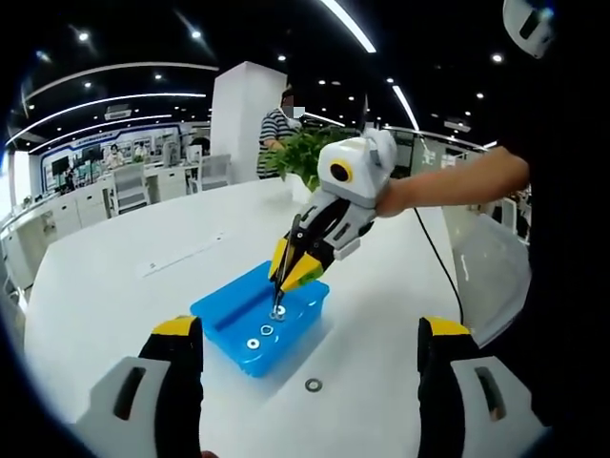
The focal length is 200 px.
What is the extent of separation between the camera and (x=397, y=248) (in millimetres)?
529

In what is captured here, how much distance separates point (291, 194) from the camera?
3.357ft

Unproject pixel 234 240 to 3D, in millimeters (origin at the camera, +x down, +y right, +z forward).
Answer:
(29, -197, 508)

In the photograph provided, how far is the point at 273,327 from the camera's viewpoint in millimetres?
266

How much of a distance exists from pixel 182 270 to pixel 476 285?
63.1cm

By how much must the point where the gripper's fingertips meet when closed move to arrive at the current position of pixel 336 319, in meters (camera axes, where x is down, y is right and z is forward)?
(0.081, 0.040, 0.177)

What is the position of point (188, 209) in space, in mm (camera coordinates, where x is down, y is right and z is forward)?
(-84, -499, 721)

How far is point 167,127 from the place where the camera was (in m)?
3.95

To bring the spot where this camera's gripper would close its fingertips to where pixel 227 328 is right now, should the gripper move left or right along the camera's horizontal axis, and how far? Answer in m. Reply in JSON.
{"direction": "left", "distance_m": 0.122}

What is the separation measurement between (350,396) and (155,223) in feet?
2.43

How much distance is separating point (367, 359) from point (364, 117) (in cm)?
220.2

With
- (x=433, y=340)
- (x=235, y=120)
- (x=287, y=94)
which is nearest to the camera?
(x=433, y=340)

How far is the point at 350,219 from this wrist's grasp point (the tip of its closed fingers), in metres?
0.13

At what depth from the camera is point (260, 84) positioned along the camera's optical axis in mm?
2772

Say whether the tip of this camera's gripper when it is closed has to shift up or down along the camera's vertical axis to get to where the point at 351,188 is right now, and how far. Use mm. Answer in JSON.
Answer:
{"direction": "up", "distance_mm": 103}

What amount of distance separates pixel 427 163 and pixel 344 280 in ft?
20.07

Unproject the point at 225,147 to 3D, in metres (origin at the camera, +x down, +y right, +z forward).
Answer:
(-1.409, -1.436, 3.036)

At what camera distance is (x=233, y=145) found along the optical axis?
9.628ft

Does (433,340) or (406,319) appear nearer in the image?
(433,340)

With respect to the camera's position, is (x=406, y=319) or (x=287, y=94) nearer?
(x=406, y=319)

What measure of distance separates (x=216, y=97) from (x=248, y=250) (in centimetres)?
385.4

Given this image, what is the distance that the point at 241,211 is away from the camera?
72.9 centimetres

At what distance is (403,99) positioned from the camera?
3595 millimetres

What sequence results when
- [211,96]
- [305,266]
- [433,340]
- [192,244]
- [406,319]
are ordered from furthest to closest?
[211,96], [192,244], [406,319], [305,266], [433,340]

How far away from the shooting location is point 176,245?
1.482 feet

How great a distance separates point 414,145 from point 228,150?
507.9 cm

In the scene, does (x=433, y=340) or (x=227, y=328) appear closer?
(x=433, y=340)
